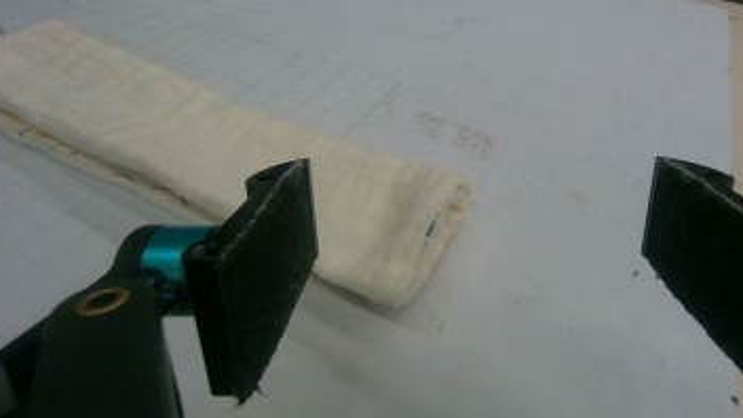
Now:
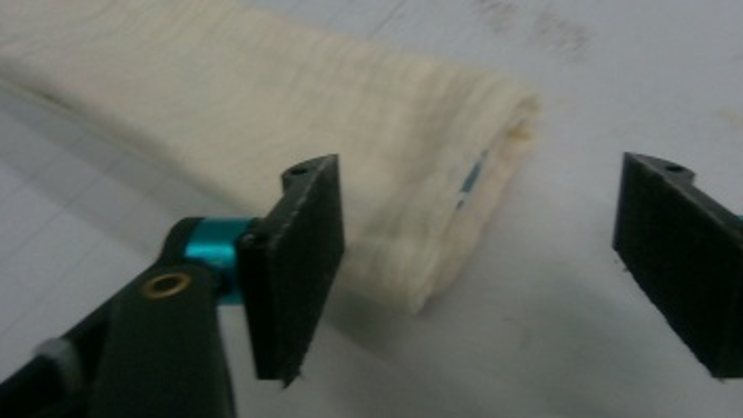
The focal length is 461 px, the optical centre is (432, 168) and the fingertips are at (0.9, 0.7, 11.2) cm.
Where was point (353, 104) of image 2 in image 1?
[349, 186]
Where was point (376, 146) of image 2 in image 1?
[366, 213]
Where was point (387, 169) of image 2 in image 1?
[374, 228]
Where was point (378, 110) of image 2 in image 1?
[366, 190]
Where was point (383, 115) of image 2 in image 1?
[369, 193]
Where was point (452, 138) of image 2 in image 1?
[418, 206]
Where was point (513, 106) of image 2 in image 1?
[454, 188]
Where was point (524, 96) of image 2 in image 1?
[460, 182]
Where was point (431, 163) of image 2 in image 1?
[405, 221]
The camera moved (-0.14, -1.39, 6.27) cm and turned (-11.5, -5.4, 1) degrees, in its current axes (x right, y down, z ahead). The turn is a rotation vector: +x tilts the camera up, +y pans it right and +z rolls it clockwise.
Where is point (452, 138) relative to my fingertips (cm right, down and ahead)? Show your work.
Same point in image 1: (418, 206)
Lens distortion: small
With the camera's turn undone = (418, 206) rotated by (11.5, 5.4, -1) degrees = (462, 113)
Disparity in y = 113 − 138 = -25 px
Pixels from centre = 113 − 168 = -55 px
Depth = (focal length × move down − pixels from centre × move ahead) / disparity = (461 × (-1.39) − (-55) × 6.27) / (-25) = (-640.79 − (-344.85)) / (-25) = -295.94 / (-25) = 11.8 cm
Right of the camera = (x − centre x) × depth / focal length = (452 − 432) × 11.8 / 461 = 0.5 cm
Down from the camera = (y − centre y) × depth / focal length = (138 − 168) × 11.8 / 461 = -0.8 cm
Offset = (right, down, depth) − fingertips = (0.5, -0.8, 11.8) − (0.9, 0.7, 11.2) = (-0.4, -1.5, 0.6) cm
Would the fingertips close on that exact spot? maybe
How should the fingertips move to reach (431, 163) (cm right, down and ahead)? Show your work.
Same point in image 1: (405, 221)
Lens distortion: small
With the camera's turn undone = (405, 221) rotated by (11.5, 5.4, -1) degrees = (449, 128)
Disparity in y = 128 − 163 = -35 px
Pixels from centre = 128 − 168 = -40 px
Depth = (focal length × move down − pixels from centre × move ahead) / disparity = (461 × (-1.39) − (-40) × 6.27) / (-35) = (-640.79 − (-250.8)) / (-35) = -389.99 / (-35) = 11.1 cm
Right of the camera = (x − centre x) × depth / focal length = (431 − 432) × 11.1 / 461 = 0.0 cm
Down from the camera = (y − centre y) × depth / focal length = (163 − 168) × 11.1 / 461 = -0.1 cm
Offset = (right, down, depth) − fingertips = (0.0, -0.1, 11.1) − (0.9, 0.7, 11.2) = (-0.9, -0.8, -0.1) cm
Would the fingertips close on that exact spot? yes
